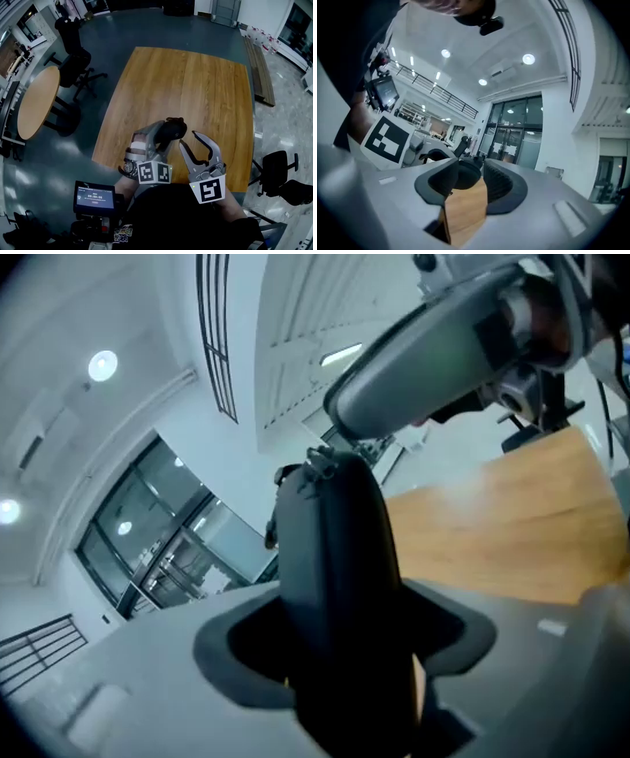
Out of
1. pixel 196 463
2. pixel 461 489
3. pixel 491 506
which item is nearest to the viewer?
pixel 491 506

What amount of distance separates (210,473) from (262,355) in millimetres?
2278

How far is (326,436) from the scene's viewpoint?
389.0cm

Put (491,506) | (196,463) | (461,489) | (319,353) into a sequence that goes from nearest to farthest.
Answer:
(491,506) < (461,489) < (319,353) < (196,463)

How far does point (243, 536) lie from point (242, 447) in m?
1.660

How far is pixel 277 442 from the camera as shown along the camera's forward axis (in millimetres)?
3296

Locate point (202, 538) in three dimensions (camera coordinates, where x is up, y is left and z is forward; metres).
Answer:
(-0.631, 2.136, 3.061)

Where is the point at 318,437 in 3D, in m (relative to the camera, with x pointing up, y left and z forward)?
(1.465, -0.051, 3.544)

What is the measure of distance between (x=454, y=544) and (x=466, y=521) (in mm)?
71

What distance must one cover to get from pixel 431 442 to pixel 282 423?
10.462 ft

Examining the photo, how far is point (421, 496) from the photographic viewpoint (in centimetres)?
59.8

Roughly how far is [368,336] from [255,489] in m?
3.727

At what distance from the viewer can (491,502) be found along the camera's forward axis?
11.69 inches

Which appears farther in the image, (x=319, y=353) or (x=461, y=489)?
(x=319, y=353)

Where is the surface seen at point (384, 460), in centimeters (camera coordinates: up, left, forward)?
(114.4, -171.9, 401.5)

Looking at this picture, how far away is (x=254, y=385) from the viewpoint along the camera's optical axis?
1.627 meters

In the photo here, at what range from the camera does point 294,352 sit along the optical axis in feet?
5.458

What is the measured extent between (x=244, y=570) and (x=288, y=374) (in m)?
3.445

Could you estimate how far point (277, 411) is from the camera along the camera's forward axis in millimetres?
3049

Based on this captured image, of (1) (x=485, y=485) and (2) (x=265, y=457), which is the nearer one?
(1) (x=485, y=485)

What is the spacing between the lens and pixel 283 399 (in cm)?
285.4

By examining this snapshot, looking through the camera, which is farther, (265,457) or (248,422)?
(265,457)

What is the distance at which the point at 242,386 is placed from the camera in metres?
1.755
